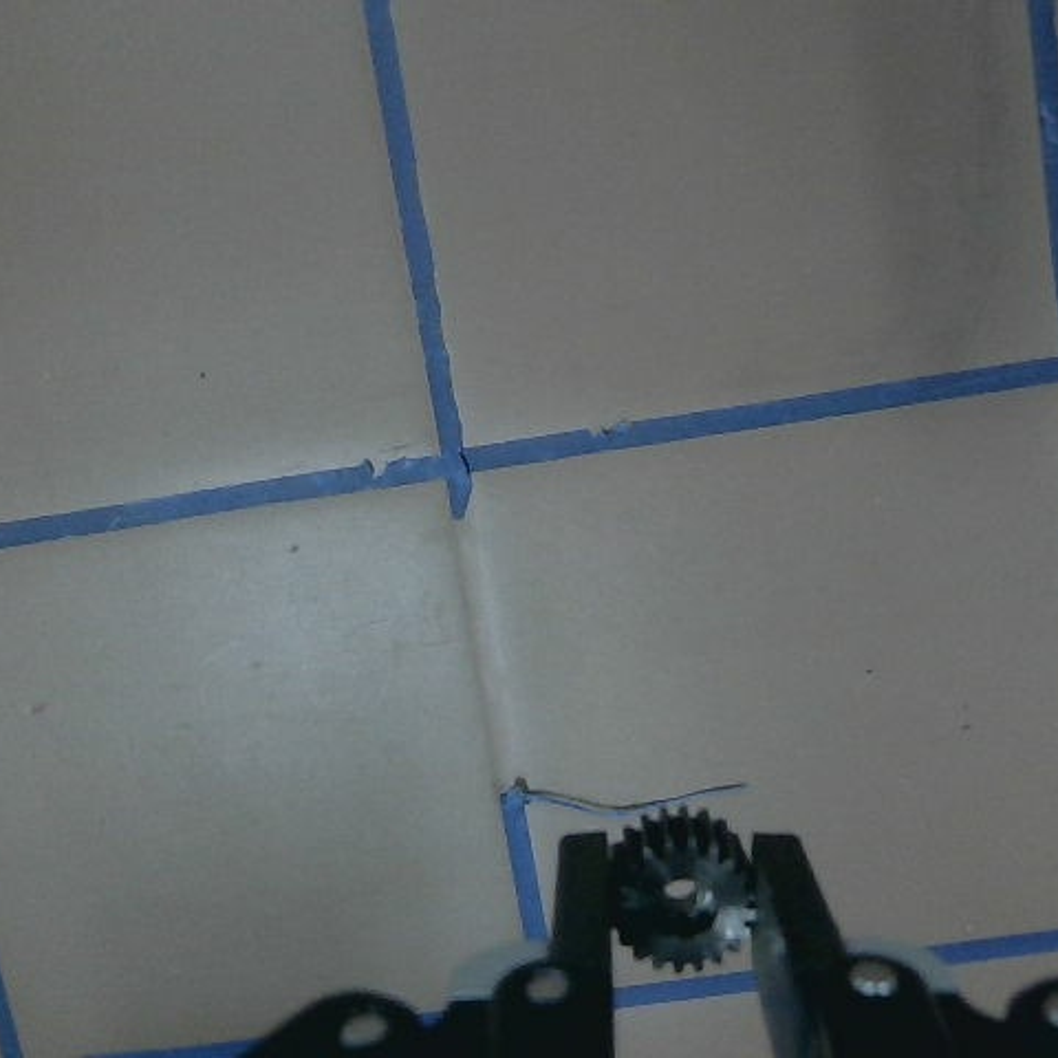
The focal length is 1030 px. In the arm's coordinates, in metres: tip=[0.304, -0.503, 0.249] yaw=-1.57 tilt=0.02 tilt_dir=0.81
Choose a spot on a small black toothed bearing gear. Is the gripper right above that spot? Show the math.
Small black toothed bearing gear: pixel (679, 869)
Going straight down, the gripper lands at: (679, 898)
Offset right in the image: about 0.000 m
Offset up in the image: about 0.010 m
Image right, in the arm's axes = (cos(yaw), sin(yaw)) = (cos(-1.57), sin(-1.57)) = (0.001, -1.000)
Image up, in the arm's axes = (-sin(yaw), cos(yaw)) = (1.000, 0.001)
Move = offset right * image right + offset up * image up = 0.000 * (0.001, -1.000) + 0.010 * (1.000, 0.001) = (0.010, 0.000) m
New position = tip + move = (0.304, -0.503) + (0.010, 0.000) = (0.314, -0.503) m
Length of the move = sqrt(0.010^2 + 0.000^2) = 0.010 m
Lined up (within 0.02 m)? 0.010 < 0.02, so yes
